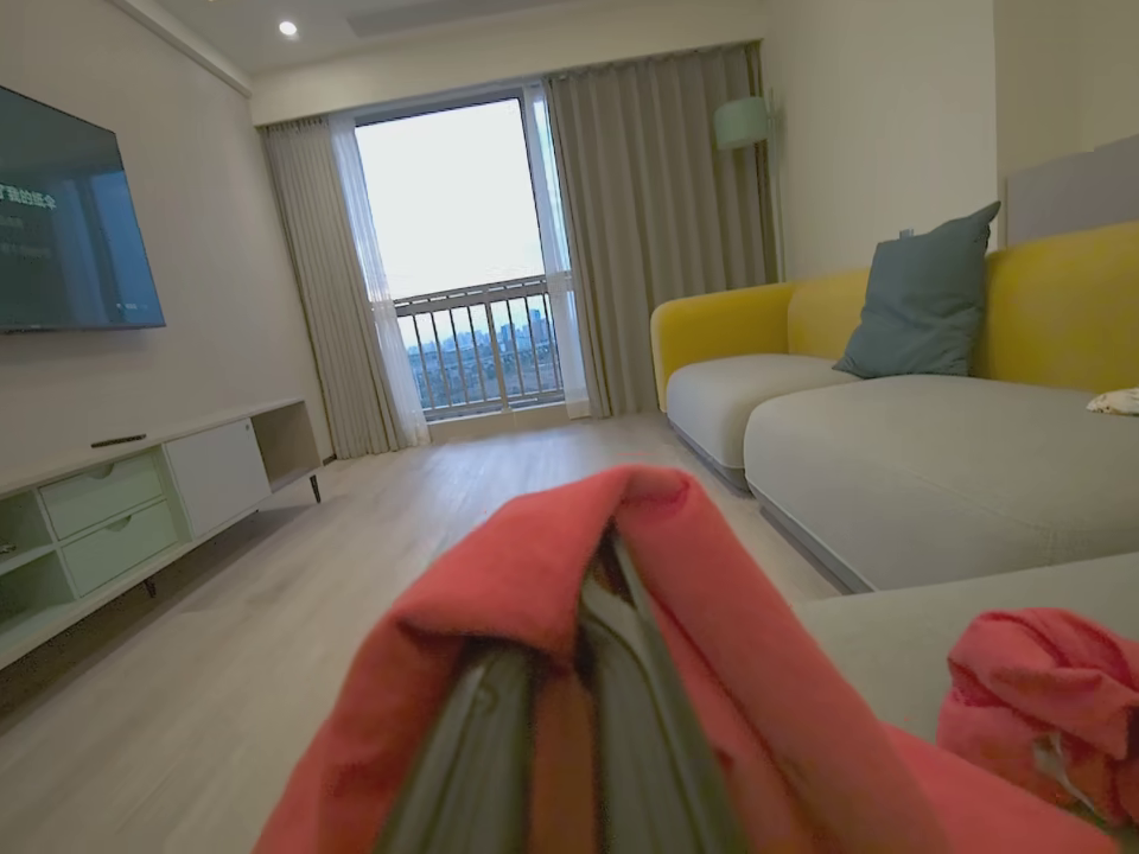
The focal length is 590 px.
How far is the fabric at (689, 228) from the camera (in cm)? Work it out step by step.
Actual span ≈ 119.7 cm
Opposite edges: (571, 245), (770, 217)
Span in the image = sqrt((770 - 571)^2 + (245 - 217)^2) = 201 px
Distance from the camera = focal length * actual span / span in the image = 590 * 119.7 / 201 = 351.4 cm
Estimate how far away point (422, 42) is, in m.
3.257
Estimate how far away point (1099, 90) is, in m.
1.633
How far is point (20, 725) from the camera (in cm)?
123.2
